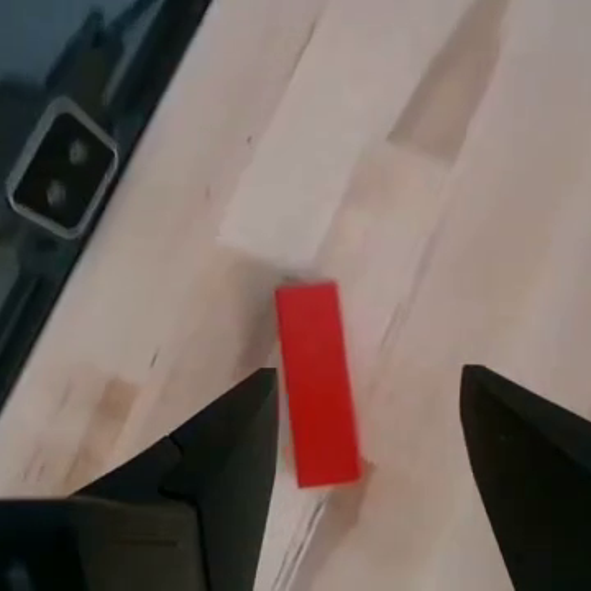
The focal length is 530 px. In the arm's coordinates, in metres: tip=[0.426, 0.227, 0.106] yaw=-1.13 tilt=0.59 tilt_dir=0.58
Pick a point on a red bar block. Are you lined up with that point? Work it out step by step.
Red bar block: at (319, 383)
Spot straight below the gripper: (376, 402)
Error right in the picture ≈ -0.022 m
Error up in the picture ≈ 0.007 m
Picture right, in the arm's axes = (cos(yaw), sin(yaw)) = (cos(-1.13), sin(-1.13)) = (0.427, -0.904)
Picture up, in the arm's axes = (-sin(yaw), cos(yaw)) = (0.904, 0.427)
Move = error right × picture right + error up × picture up = -0.022 × (0.427, -0.904) + 0.007 × (0.904, 0.427) = (-0.003, 0.023) m
Target = tip + move = (0.426, 0.227) + (-0.003, 0.023) = (0.423, 0.250) m
Length of the move = √((-0.003)² + 0.023²) = 0.023 m
Lined up (within 0.02 m)? 0.023 ≥ 0.02, so no
